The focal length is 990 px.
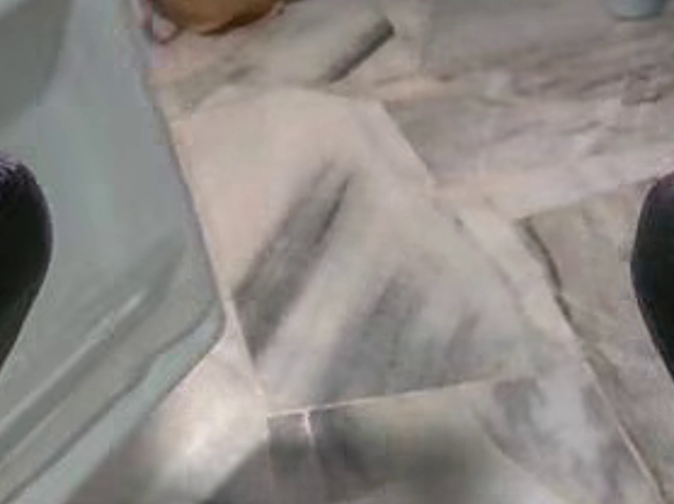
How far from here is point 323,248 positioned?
1275 mm

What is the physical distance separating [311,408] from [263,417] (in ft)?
0.175

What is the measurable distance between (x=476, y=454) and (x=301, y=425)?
184 millimetres

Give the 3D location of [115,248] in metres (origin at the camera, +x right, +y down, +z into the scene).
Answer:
(-0.163, -0.004, 0.719)

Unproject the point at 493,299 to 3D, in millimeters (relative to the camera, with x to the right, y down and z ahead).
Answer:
(179, 52, 1169)

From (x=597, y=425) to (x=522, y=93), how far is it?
60.4cm

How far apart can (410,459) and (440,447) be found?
0.107ft

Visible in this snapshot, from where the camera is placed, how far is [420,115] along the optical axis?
1.463m

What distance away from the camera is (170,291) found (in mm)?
754

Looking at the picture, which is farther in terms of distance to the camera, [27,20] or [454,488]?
[454,488]

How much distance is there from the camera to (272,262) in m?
1.268

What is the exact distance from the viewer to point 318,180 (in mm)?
1381

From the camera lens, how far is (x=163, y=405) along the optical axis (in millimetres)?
1114

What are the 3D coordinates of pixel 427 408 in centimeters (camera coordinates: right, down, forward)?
(9.3, 16.1, 106.7)

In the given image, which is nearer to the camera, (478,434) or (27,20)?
(27,20)

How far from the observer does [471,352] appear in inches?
43.89

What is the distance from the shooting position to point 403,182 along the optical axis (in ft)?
4.434

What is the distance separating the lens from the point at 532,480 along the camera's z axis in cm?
99.2

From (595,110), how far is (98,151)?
0.924 meters

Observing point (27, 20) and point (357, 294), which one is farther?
point (357, 294)

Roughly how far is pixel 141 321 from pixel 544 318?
547mm
